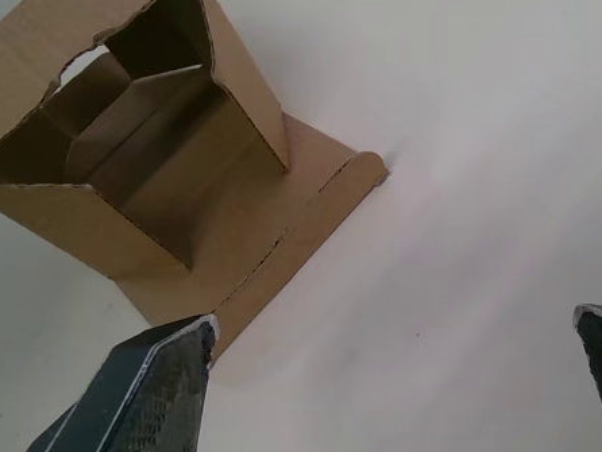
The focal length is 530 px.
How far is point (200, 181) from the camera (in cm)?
21.1
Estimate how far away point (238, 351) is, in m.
0.179
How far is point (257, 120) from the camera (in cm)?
18.2
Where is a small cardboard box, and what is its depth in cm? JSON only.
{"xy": [162, 166], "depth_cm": 22.2}
